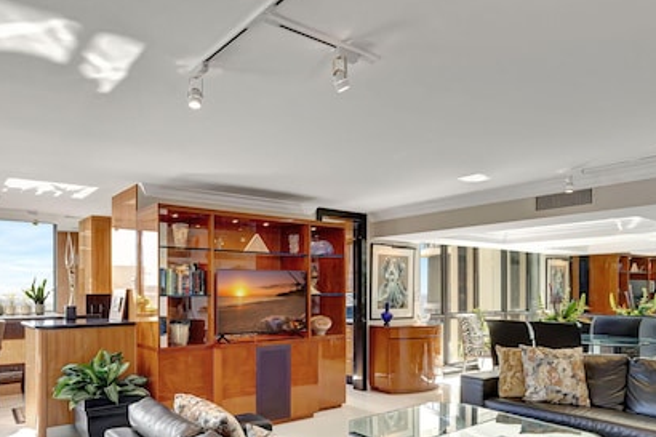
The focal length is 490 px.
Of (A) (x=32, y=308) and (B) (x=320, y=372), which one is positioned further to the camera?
(A) (x=32, y=308)

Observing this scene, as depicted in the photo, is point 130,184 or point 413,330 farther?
point 413,330

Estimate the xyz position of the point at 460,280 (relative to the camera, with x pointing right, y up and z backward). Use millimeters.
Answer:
(2196, -1091, -8605)

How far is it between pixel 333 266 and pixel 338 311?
0.54 meters

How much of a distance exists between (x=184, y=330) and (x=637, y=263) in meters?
7.70

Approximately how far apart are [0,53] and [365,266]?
17.4ft

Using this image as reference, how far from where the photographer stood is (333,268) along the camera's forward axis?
587 cm

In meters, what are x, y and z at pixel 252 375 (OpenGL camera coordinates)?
(-0.78, -1.59, -4.78)

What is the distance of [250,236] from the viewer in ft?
17.5

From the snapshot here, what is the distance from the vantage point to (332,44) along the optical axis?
87.3 inches

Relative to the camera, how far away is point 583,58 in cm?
251

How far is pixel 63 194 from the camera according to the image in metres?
5.41

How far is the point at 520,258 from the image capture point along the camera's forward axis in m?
9.59

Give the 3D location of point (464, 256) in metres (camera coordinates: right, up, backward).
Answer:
(2.28, -0.69, -8.69)

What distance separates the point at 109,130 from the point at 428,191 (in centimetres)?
349

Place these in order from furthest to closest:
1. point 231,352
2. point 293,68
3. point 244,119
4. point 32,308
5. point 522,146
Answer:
point 32,308 → point 231,352 → point 522,146 → point 244,119 → point 293,68

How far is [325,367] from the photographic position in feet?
17.9

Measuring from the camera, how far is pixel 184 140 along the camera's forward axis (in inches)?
137

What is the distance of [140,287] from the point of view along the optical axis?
456 centimetres

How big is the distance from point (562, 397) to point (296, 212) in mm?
3393

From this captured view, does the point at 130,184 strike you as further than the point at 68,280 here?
No

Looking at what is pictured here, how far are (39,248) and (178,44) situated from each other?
6829mm

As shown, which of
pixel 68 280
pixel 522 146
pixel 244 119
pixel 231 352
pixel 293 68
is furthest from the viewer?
pixel 68 280
